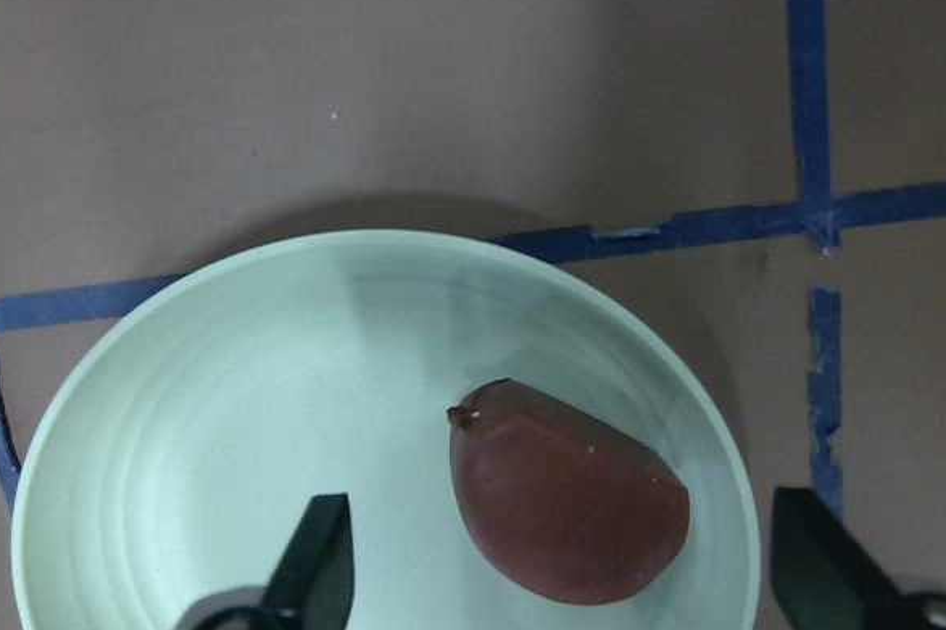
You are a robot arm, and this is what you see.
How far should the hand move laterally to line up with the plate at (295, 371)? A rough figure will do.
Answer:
left 0.07 metres
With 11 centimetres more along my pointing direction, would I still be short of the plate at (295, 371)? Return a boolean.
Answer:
false
